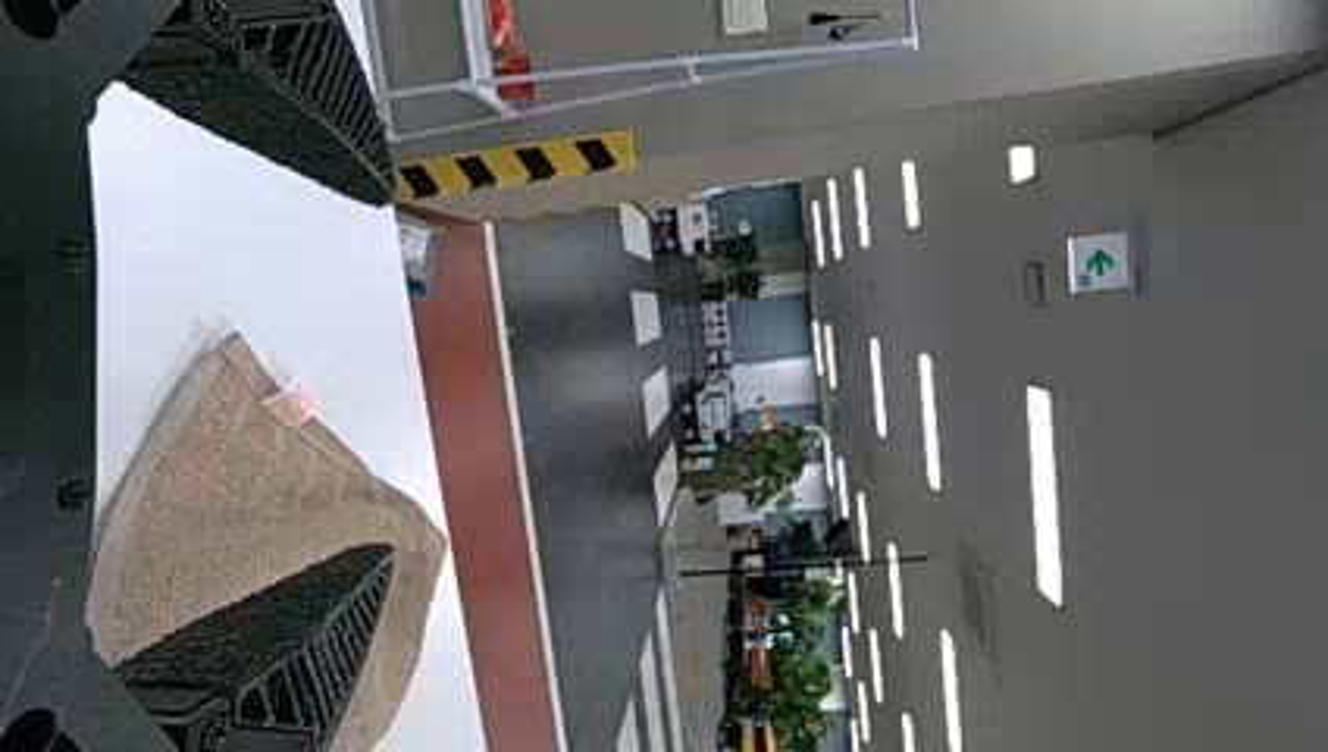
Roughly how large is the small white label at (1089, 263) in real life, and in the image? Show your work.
Real span ≈ 22.8 cm
Endpoints: (1068, 265), (1127, 260)
Apparent span = sqrt((1127 - 1068)^2 + (265 - 260)^2) = 59 px
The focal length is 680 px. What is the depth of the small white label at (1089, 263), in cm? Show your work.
Distance from the camera = focal length * real span / apparent span = 680 * 22.8 / 59 = 262.8 cm
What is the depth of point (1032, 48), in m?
1.836
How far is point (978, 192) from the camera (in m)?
4.496
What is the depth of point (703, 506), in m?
8.942
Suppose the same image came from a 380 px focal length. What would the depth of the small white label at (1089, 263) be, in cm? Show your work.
Distance from the camera = focal length * real span / apparent span = 380 * 22.8 / 59 = 146.8 cm
